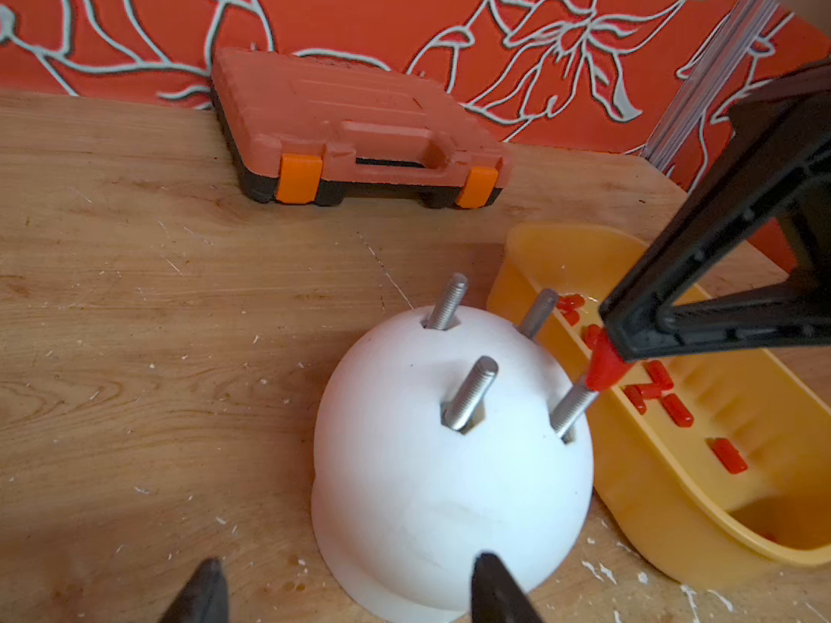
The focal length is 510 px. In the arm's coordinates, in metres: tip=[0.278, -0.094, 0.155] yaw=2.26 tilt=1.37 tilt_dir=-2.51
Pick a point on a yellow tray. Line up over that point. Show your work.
Yellow tray: pixel (716, 525)
Going straight down, the gripper lands: below the picture
Gap right in the picture ~ 0.203 m
Gap up in the picture ~ 0.078 m
Picture right, in the arm's axes = (cos(yaw), sin(yaw)) = (cos(2.26), sin(2.26)) = (-0.636, 0.772)
Picture up, in the arm's axes = (-sin(yaw), cos(yaw)) = (-0.772, -0.636)
Move = gap right * picture right + gap up * picture up = 0.203 * (-0.636, 0.772) + 0.078 * (-0.772, -0.636) = (-0.189, 0.107) m
New position = tip + move = (0.278, -0.094) + (-0.189, 0.107) = (0.089, 0.013) m
Distance to move = sqrt((-0.189)**2 + 0.107**2) = 0.217 m
Lined up before moving (within 0.02 m)? 0.217 >= 0.02, so no
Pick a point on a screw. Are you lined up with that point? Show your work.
Screw: pixel (479, 380)
Going straight down, the gripper lands: below the picture
Gap right in the picture ~ 0.046 m
Gap up in the picture ~ 0.066 m
Picture right, in the arm's axes = (cos(yaw), sin(yaw)) = (cos(2.26), sin(2.26)) = (-0.636, 0.772)
Picture up, in the arm's axes = (-sin(yaw), cos(yaw)) = (-0.772, -0.636)
Move = gap right * picture right + gap up * picture up = 0.046 * (-0.636, 0.772) + 0.066 * (-0.772, -0.636) = (-0.080, -0.006) m
New position = tip + move = (0.278, -0.094) + (-0.080, -0.006) = (0.198, -0.100) m
Distance to move = sqrt((-0.080)**2 + (-0.006)**2) = 0.080 m
Lined up (within 0.02 m)? 0.080 >= 0.02, so no
